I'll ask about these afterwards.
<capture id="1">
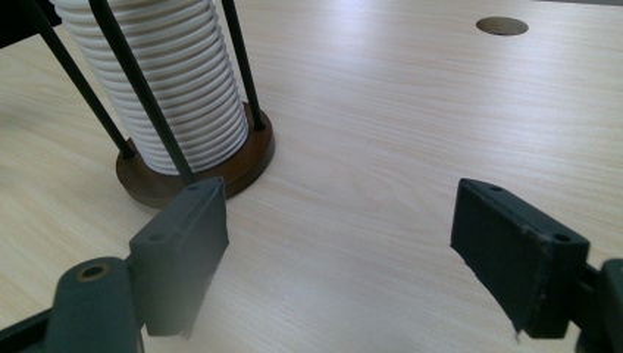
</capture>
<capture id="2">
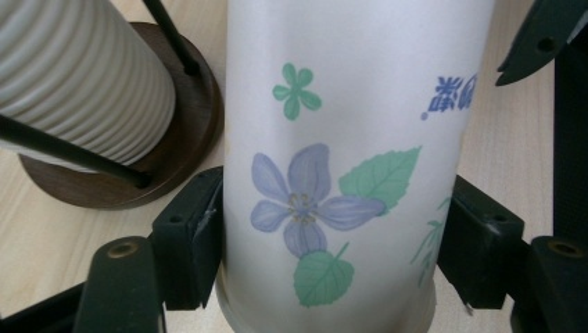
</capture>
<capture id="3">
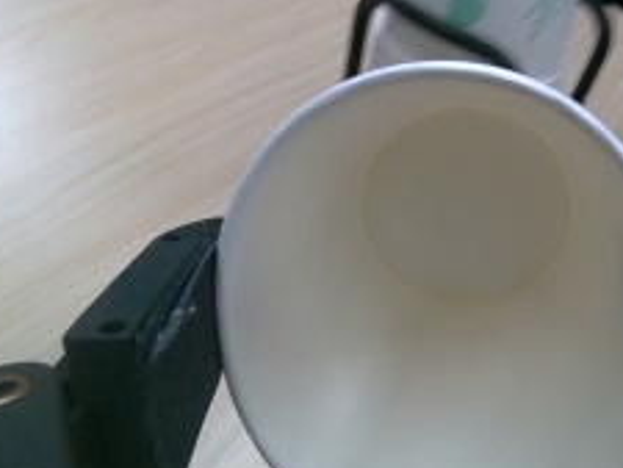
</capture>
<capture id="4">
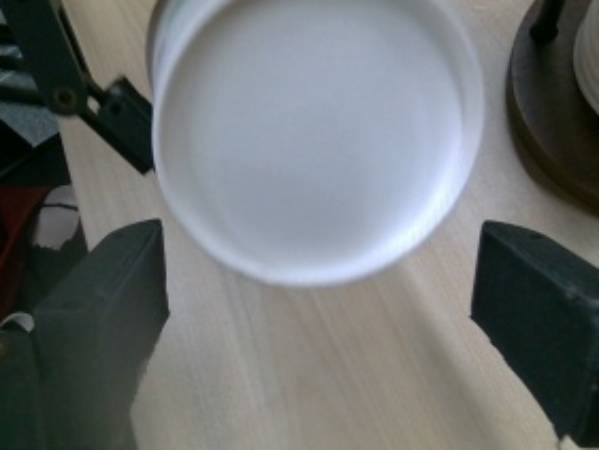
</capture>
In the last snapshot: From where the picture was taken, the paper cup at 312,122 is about 3 inches away.
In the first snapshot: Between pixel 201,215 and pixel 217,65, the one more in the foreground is pixel 201,215.
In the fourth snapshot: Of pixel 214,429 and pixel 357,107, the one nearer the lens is pixel 357,107.
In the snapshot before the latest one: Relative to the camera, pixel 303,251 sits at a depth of 4 inches.
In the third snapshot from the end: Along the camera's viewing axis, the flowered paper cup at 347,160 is 2 inches out.
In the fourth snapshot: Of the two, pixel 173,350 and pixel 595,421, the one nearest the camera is pixel 595,421.
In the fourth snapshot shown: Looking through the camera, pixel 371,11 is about 3 inches away.
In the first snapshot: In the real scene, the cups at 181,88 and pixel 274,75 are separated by 6 inches, point to point.
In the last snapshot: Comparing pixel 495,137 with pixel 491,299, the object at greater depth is pixel 495,137.
